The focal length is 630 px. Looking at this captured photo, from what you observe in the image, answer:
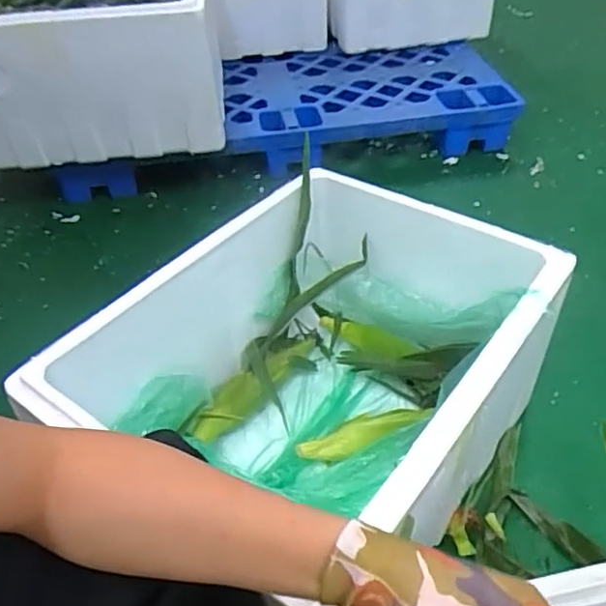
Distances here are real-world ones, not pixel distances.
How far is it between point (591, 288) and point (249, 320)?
733 mm

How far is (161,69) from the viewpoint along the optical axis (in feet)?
4.143

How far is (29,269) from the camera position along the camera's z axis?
4.416 ft

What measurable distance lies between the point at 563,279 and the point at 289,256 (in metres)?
0.416

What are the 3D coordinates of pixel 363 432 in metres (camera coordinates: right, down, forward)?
(0.090, 0.191, 0.915)

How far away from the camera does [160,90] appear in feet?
4.264

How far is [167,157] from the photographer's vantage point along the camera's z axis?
1453 millimetres

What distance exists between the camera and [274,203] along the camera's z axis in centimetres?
98.3

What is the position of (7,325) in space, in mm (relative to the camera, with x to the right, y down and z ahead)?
(-574, 45, 1232)

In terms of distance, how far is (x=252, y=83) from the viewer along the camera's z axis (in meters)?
1.643

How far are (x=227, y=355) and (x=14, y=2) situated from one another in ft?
2.674

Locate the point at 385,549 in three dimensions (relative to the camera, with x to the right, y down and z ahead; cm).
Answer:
(4.5, 13.6, 34.0)

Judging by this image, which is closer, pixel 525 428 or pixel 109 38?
pixel 525 428

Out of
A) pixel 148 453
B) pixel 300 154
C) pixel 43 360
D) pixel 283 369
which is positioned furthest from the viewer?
pixel 300 154

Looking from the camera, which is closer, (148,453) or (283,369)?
(148,453)

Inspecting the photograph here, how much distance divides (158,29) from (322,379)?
724 mm

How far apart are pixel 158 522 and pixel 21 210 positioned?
132.2 cm

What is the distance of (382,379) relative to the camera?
1.036m

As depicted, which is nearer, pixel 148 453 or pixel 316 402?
pixel 148 453

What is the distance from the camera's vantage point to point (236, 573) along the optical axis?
1.176 feet

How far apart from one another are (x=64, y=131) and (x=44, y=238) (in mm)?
251

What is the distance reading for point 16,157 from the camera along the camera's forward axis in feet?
4.363

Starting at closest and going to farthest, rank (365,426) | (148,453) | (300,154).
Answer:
(148,453), (365,426), (300,154)
